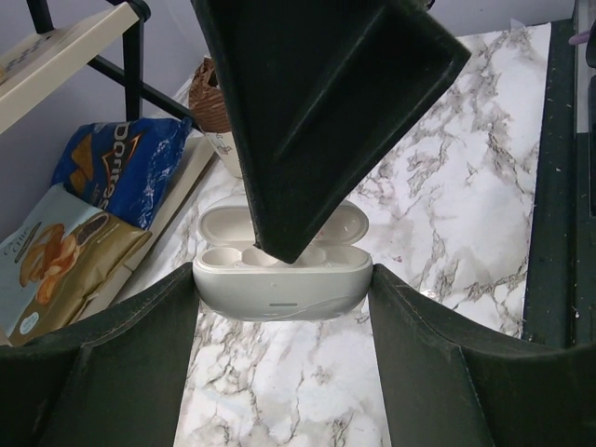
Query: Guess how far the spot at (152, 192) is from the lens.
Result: Around 48.5 centimetres.
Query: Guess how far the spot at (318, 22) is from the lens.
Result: Around 8.8 centimetres.
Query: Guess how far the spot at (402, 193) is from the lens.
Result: Around 40.3 centimetres.
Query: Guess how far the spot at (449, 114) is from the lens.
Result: Around 45.7 centimetres.
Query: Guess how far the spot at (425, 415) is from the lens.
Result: Around 8.4 centimetres.
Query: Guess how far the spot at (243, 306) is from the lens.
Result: Around 13.0 centimetres.
